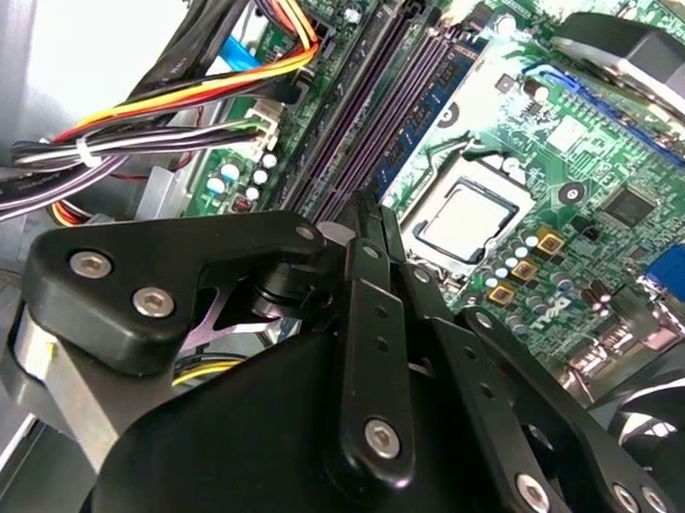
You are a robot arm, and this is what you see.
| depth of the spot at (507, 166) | 7.8 inches |
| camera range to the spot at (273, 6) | 5.1 inches |
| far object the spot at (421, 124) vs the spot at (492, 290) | the spot at (492, 290) |
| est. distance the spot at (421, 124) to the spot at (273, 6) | 3.2 inches |
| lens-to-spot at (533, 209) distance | 8.5 inches |
